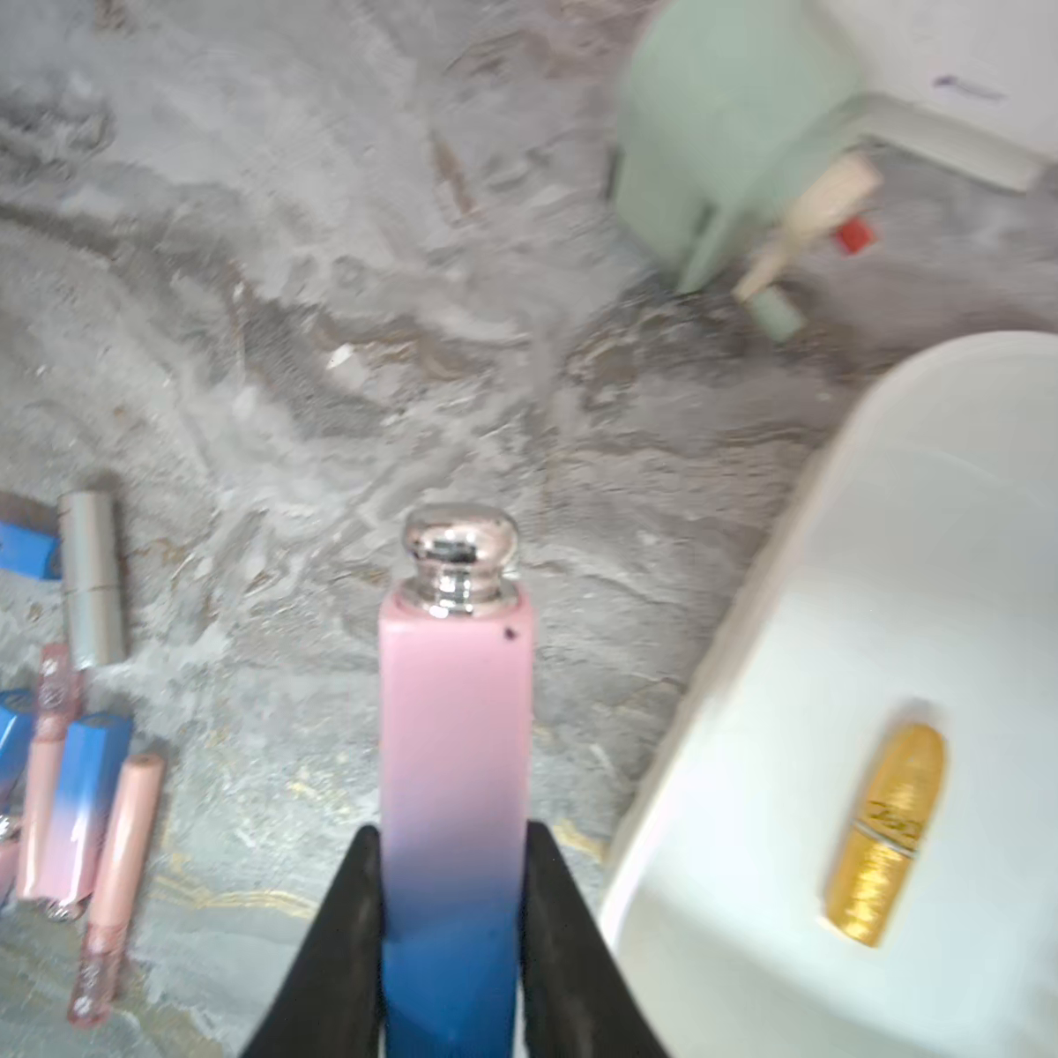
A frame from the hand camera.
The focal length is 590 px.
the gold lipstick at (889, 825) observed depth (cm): 21.4
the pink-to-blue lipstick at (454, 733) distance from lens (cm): 7.3
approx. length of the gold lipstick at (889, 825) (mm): 78
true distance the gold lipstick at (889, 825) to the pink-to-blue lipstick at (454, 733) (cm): 22.4
